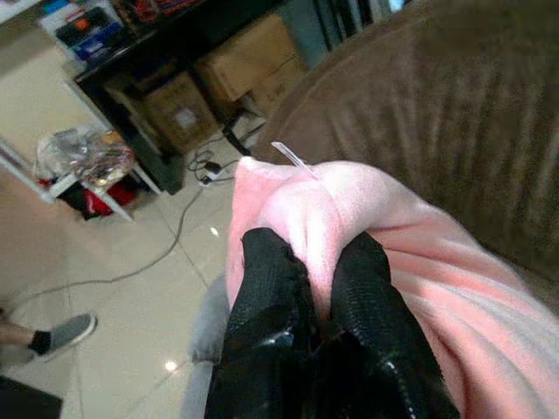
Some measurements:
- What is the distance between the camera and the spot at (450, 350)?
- The spot at (450, 350) sits about 8.9 centimeters away.
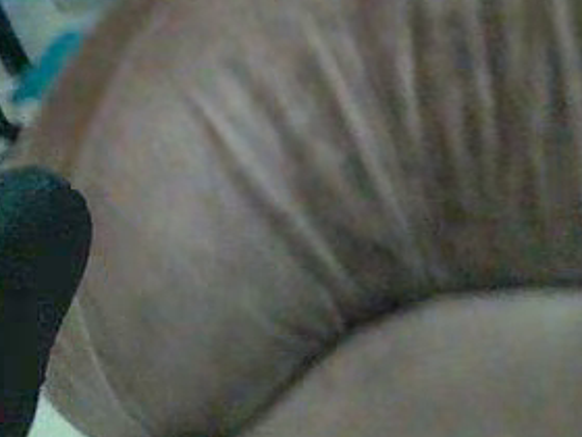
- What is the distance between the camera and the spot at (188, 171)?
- The spot at (188, 171) sits about 60.1 centimeters away.
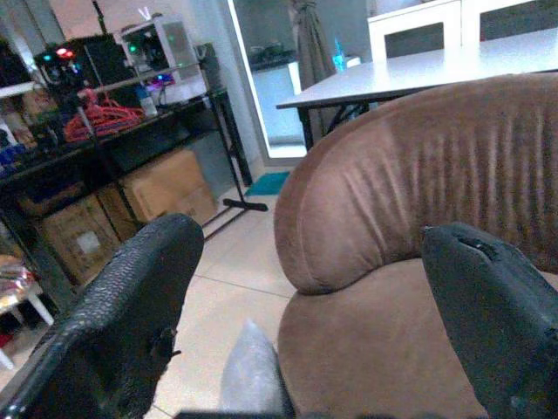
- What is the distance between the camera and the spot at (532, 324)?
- The spot at (532, 324) sits about 6.1 centimeters away.
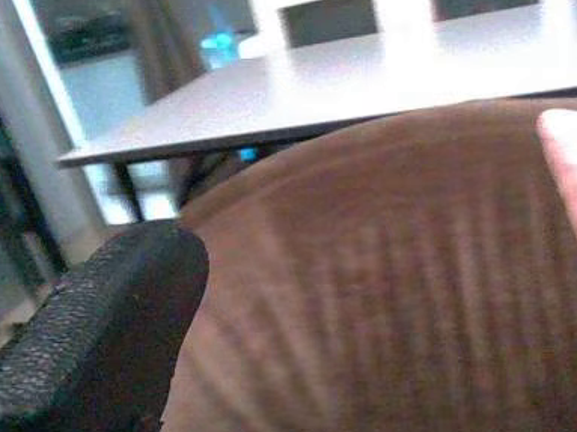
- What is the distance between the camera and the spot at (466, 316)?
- The spot at (466, 316) sits about 61.9 centimeters away.
